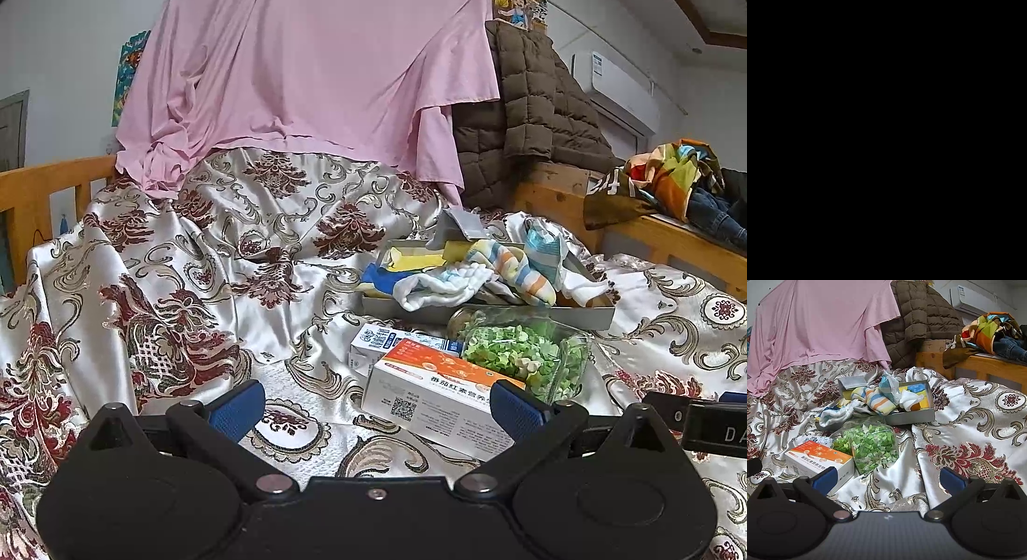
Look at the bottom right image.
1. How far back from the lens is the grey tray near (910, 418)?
The depth is 39.1 cm.
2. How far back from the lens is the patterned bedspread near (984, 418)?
The depth is 33.0 cm.
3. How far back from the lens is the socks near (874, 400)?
The depth is 38.3 cm.
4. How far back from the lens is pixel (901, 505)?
The depth is 21.3 cm.
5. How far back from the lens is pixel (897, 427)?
The depth is 41.2 cm.
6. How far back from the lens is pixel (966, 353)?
The depth is 52.0 cm.
